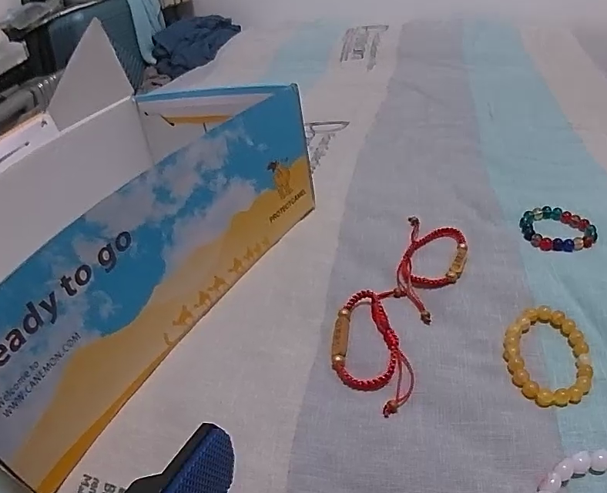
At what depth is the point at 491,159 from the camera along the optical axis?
0.494m

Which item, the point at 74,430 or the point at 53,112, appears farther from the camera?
the point at 53,112

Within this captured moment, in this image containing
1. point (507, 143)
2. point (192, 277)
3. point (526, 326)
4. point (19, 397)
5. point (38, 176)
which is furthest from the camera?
point (507, 143)

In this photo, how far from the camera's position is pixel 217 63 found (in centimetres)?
110.4

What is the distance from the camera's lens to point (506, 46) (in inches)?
36.20

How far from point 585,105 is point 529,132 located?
0.604ft

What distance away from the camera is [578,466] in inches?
7.53

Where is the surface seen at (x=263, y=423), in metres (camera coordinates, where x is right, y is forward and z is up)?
(-0.025, 0.252, -0.097)

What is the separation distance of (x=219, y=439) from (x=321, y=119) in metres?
0.628

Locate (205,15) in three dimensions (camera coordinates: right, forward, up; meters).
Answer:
(-0.324, 1.278, 0.679)

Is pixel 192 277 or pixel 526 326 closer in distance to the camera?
pixel 526 326

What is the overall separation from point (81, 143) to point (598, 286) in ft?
1.637

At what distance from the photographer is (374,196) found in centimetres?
45.1

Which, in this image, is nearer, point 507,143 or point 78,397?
point 78,397

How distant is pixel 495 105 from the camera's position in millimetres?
653

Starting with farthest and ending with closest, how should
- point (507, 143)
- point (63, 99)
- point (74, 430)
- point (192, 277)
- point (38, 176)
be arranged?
point (63, 99) > point (507, 143) > point (38, 176) > point (192, 277) > point (74, 430)

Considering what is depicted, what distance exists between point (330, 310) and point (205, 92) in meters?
0.251

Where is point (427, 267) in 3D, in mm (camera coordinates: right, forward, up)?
(90, 340, -15)

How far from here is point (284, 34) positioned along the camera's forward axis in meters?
1.146

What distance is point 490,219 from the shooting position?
38.7 cm

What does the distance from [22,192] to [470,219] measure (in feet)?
1.396

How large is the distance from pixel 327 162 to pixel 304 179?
0.417ft

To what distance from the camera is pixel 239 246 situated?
0.362 metres
